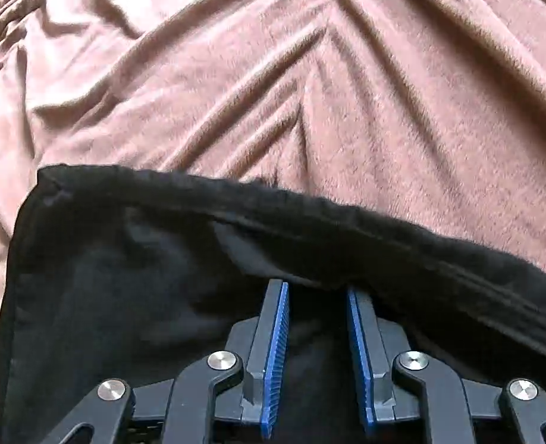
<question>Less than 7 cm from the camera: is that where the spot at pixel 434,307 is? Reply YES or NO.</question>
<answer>NO</answer>
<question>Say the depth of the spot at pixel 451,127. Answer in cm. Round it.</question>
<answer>13 cm</answer>
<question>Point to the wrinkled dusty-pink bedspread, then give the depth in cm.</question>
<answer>411,66, 14 cm</answer>
